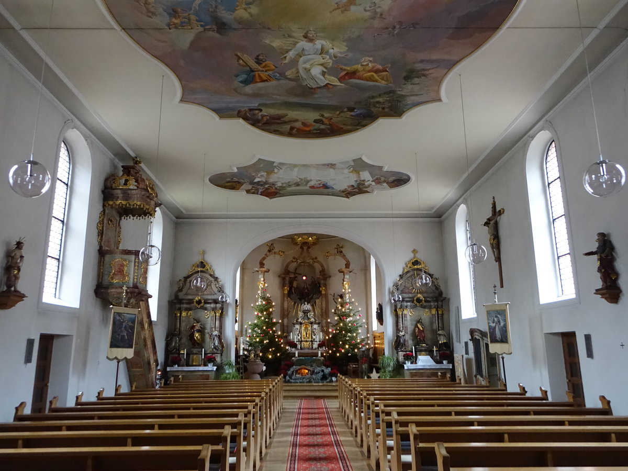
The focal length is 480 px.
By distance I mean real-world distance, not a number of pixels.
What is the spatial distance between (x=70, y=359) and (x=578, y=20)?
10832mm

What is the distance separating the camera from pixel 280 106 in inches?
392

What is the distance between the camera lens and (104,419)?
19.5 feet

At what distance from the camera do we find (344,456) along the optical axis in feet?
24.3

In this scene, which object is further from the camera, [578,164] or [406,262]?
[406,262]

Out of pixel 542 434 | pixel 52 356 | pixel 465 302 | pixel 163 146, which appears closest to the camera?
pixel 542 434

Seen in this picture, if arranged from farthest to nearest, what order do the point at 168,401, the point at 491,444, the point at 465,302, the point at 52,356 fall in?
the point at 465,302, the point at 52,356, the point at 168,401, the point at 491,444

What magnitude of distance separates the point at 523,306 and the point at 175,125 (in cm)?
901

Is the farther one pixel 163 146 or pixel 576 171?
pixel 163 146

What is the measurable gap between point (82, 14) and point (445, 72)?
235 inches

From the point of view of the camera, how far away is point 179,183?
1452 cm

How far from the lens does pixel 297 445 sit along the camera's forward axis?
834cm

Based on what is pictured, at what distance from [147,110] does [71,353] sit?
5212 millimetres

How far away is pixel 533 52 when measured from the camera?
7.87m

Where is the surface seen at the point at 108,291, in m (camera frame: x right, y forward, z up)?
(-4.63, 10.78, -1.26)

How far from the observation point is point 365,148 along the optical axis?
1210 cm

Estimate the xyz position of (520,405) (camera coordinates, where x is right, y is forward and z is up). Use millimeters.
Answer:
(3078, 7121, -2534)

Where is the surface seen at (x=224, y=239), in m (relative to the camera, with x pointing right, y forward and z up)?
(-3.34, 17.92, -0.15)

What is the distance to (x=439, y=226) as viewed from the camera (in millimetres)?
18297

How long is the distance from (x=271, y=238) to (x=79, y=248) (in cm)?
879

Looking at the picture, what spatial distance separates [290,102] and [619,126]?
5837mm

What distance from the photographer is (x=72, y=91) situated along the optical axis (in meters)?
8.87

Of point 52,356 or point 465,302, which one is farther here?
point 465,302
